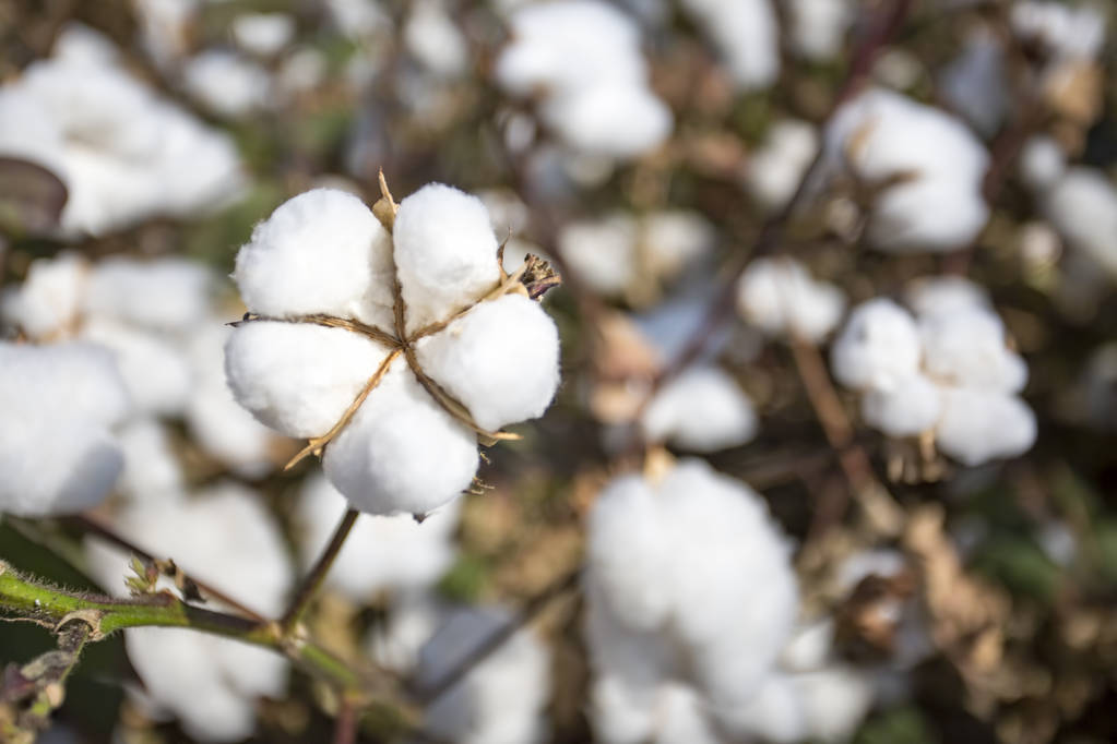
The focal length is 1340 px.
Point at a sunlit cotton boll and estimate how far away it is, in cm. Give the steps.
Location: (912, 170)
Opposite edges: (853, 100), (970, 241)
Size in pixels = √((970 − 853)² + (241 − 100)²) = 183 px
Actual size ≈ 6.2 cm
Depth = focal length × actual size / size in pixels = 1340 × 6.2 / 183 = 45.4 cm
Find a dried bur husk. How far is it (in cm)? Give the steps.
Location: (405, 343)
Opposite edges: (285, 465), (535, 255)
Size in pixels = √((535 − 285)² + (465 − 255)²) = 326 px
Actual size ≈ 6.0 cm
Depth = focal length × actual size / size in pixels = 1340 × 6.0 / 326 = 24.7 cm
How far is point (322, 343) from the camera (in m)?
0.240
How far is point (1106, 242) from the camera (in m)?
0.530
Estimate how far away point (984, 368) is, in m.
0.334
